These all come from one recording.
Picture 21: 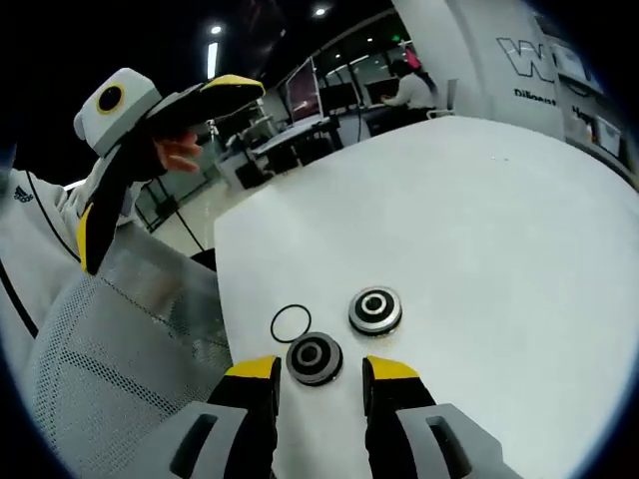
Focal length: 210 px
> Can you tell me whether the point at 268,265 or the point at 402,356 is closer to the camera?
The point at 402,356.
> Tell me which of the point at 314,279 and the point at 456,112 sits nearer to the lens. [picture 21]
The point at 314,279.
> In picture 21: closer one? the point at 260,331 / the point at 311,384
The point at 311,384.
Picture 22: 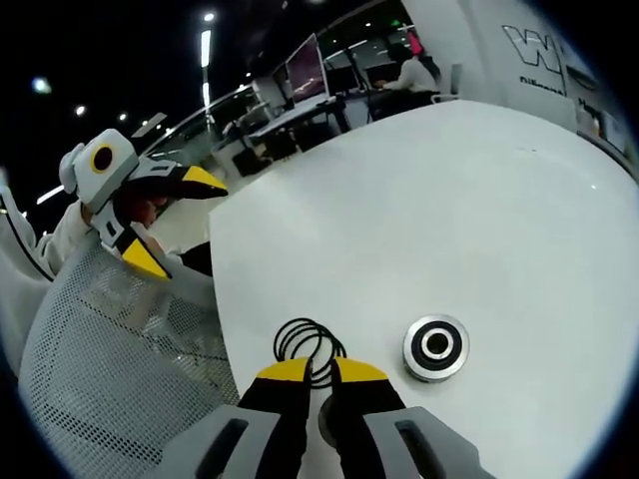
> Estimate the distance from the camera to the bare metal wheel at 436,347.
Approximately 99 mm.
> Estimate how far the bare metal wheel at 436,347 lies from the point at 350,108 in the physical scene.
Approximately 2174 mm.
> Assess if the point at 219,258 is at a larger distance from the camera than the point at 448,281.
Yes.
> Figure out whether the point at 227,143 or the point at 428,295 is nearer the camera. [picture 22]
The point at 428,295.
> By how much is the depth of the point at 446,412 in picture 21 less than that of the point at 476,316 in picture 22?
70 mm.
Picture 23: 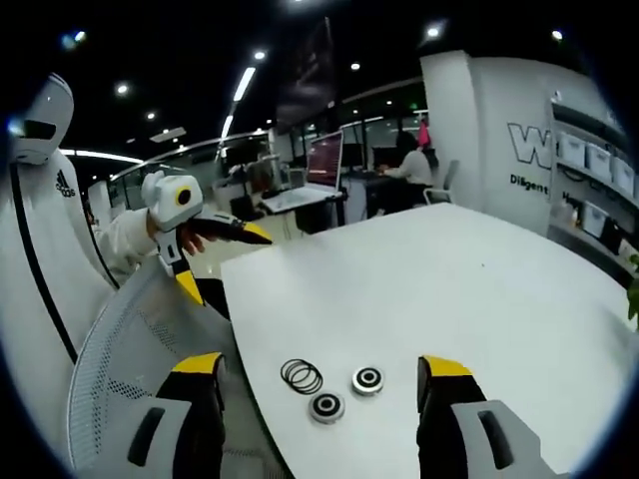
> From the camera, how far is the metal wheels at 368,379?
Approximately 222 mm.
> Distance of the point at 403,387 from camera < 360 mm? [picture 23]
Yes.
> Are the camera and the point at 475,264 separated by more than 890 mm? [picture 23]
No.
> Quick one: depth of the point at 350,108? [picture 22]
Approximately 1683 mm.
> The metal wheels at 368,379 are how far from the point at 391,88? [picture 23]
Approximately 4109 mm.
